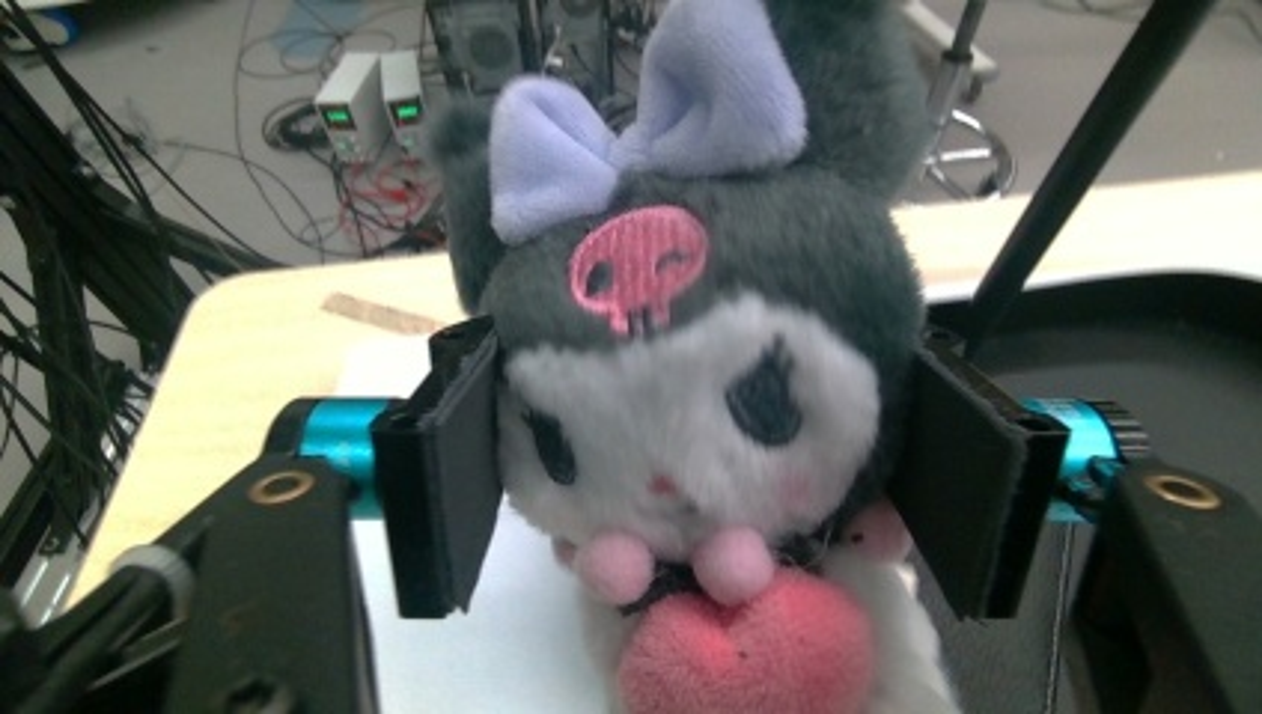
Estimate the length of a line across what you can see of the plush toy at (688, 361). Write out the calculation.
Actual size ≈ 5.7 cm
Opposite edges: (505, 370), (913, 351)
Size in the image = √((913 - 505)² + (370 - 351)²) = 408 px
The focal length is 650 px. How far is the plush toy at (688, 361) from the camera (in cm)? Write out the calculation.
Distance = focal length · actual size / size in the image = 650 · 5.7 / 408 = 9.1 cm
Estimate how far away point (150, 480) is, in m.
0.259
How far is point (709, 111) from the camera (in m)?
0.093
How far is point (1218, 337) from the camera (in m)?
0.259
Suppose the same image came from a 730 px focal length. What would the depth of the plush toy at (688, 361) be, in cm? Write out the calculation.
Distance = focal length · actual size / size in the image = 730 · 5.7 / 408 = 10.2 cm
